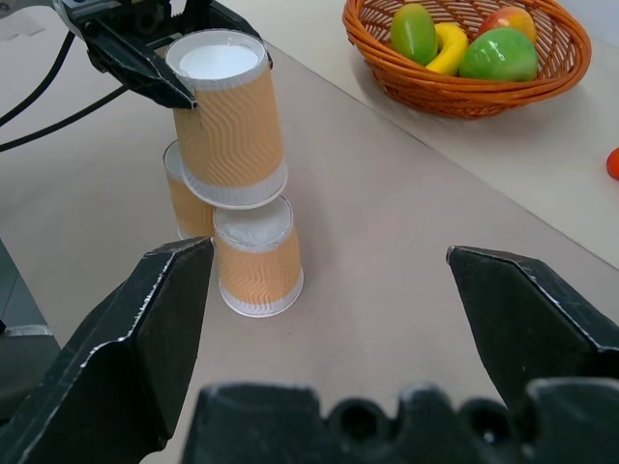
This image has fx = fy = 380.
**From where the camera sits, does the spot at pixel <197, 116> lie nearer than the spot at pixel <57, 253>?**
Yes.

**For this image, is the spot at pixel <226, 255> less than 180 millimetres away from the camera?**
No.

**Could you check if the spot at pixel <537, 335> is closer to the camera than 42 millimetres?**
No.

